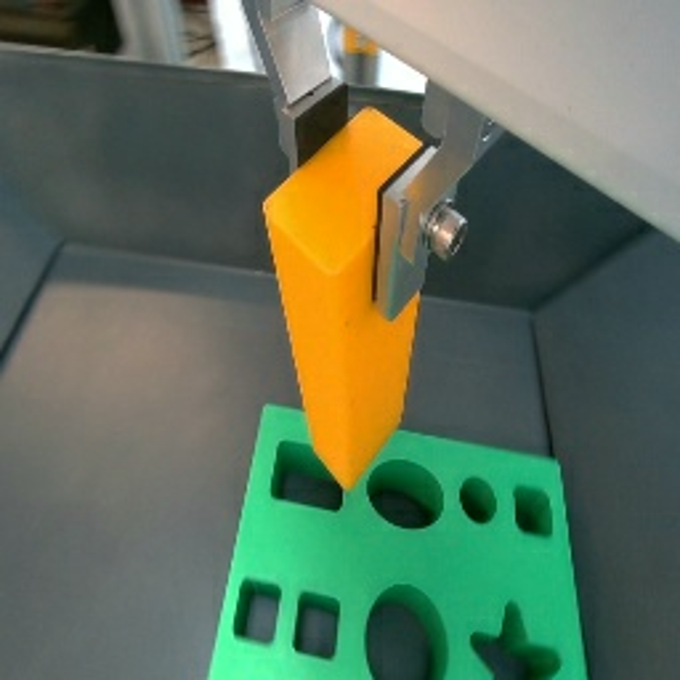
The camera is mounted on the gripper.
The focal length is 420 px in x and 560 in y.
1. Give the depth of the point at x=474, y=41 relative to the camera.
That's 72 mm.
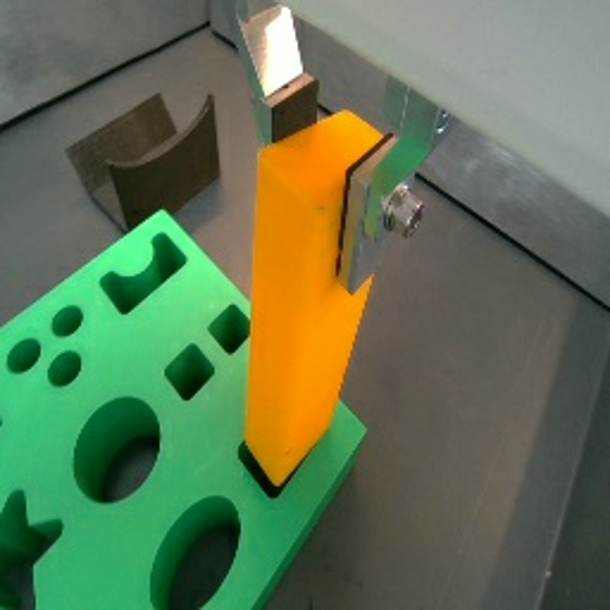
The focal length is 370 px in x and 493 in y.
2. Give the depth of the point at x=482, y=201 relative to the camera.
That's 424 mm.
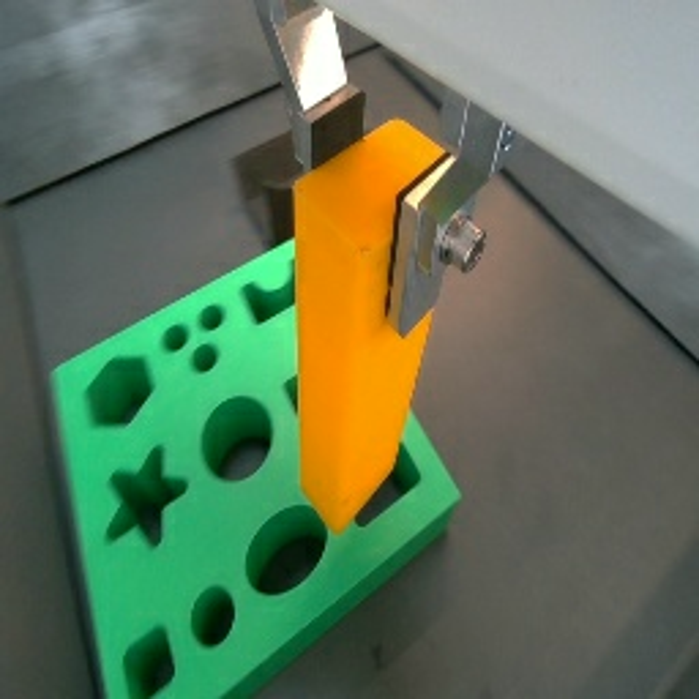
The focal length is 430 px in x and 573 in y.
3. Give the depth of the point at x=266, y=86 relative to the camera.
That's 609 mm.
